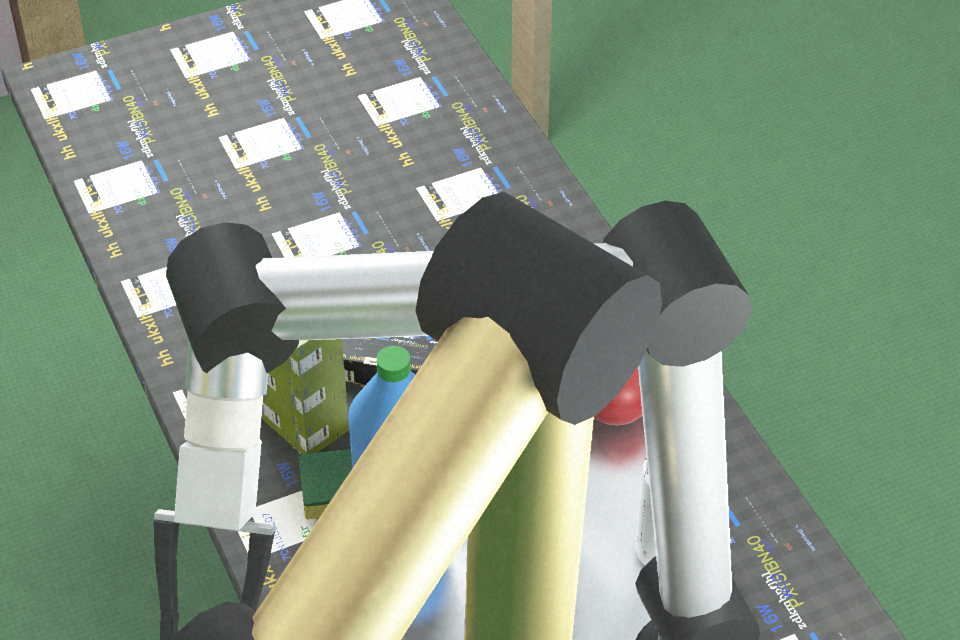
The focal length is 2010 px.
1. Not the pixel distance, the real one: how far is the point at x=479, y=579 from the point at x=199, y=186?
1.08 m
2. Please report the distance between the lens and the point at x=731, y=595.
1.82 m
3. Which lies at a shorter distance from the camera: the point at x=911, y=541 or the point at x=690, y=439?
the point at x=690, y=439
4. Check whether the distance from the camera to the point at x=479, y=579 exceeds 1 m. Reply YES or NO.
YES
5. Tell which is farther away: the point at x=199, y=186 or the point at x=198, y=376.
the point at x=199, y=186
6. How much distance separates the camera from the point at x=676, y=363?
1.49 m
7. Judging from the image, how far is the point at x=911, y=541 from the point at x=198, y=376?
1.73 m
